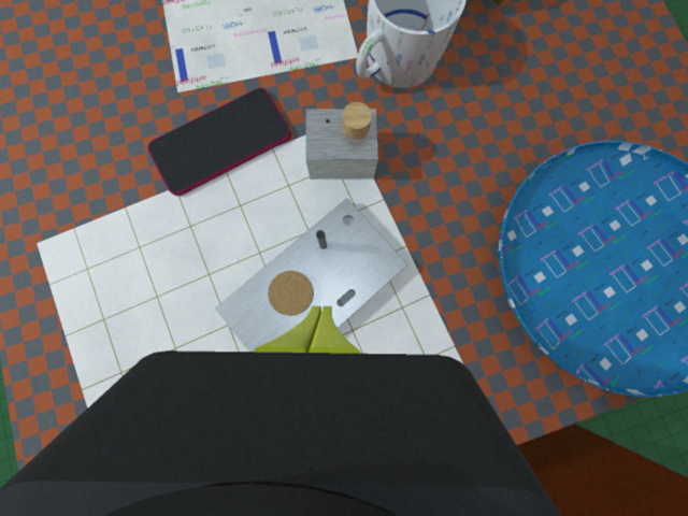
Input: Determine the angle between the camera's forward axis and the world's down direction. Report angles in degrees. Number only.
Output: 9
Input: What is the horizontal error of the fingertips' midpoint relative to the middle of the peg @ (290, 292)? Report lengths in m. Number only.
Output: 0.04
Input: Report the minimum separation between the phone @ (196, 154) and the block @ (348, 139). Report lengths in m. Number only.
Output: 0.02
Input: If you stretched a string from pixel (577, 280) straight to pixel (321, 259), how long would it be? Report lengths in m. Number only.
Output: 0.26
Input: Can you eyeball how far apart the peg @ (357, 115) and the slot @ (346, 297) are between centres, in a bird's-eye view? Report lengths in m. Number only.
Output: 0.16
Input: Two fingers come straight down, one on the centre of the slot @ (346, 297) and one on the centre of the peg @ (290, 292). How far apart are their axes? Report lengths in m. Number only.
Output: 0.05
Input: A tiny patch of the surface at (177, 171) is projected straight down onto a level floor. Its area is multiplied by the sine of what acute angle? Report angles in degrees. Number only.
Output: 90
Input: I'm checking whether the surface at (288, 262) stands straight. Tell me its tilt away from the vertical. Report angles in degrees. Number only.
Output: 90
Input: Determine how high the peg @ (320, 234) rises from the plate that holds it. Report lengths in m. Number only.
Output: 0.05
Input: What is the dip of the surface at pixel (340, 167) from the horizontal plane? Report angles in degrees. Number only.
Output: 90
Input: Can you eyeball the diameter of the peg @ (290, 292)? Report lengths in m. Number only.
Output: 0.04
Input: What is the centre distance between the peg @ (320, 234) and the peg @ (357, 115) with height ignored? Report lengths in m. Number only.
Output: 0.12
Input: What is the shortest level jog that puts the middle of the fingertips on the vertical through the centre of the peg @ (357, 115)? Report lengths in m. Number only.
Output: 0.18
